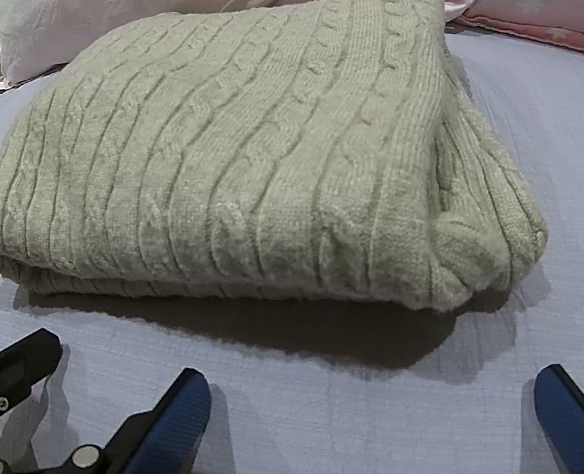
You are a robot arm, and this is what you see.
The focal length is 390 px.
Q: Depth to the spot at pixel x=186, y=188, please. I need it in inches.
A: 4
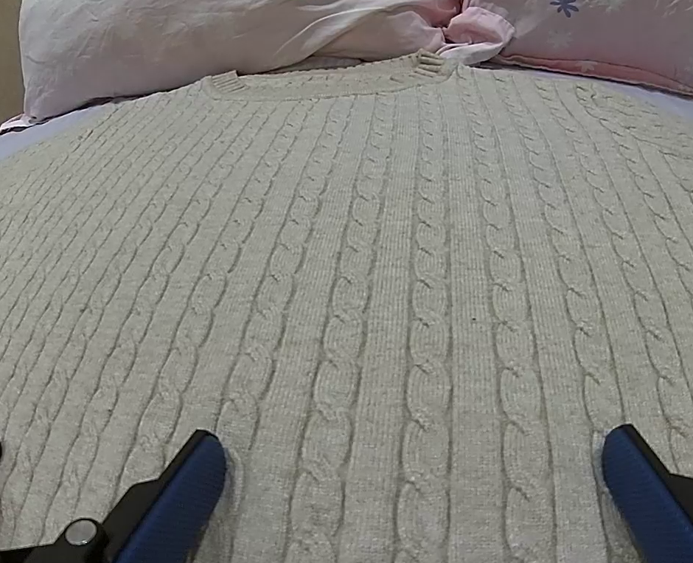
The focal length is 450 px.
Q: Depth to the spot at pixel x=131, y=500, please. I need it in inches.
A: 3
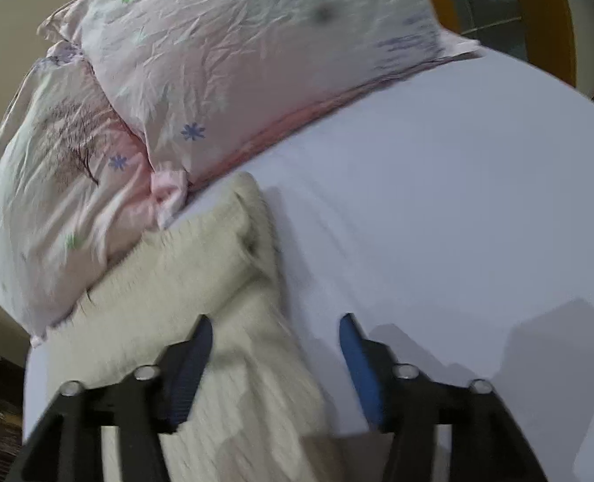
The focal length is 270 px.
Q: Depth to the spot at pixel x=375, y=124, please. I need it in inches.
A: 10
